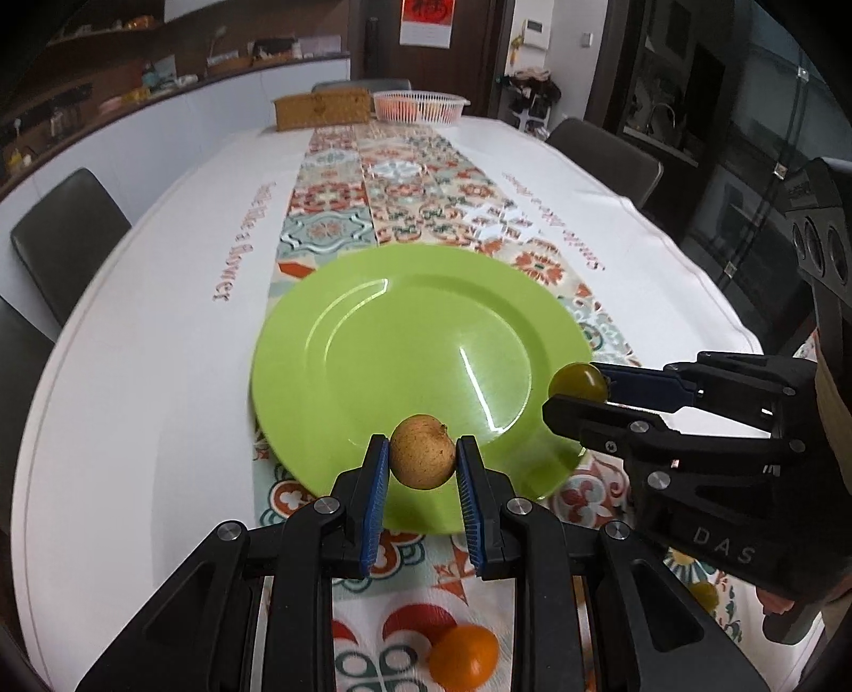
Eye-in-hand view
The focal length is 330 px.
The vertical direction in the picture that takes the tan round fruit at (421, 445) to the green plate at (394, 332) is up.
the tan round fruit at (421, 445) is the destination; in depth from the camera, the white basket at (394, 106) goes closer
Along the image's vertical axis, the green plate at (394, 332) is displaced from the white basket at (394, 106) in this direction: down.
toward the tan round fruit at (421, 445), the camera-relative depth direction for the green plate at (394, 332): closer
the green plate at (394, 332) is the destination; in depth from the camera, the wicker box at (338, 106) goes closer
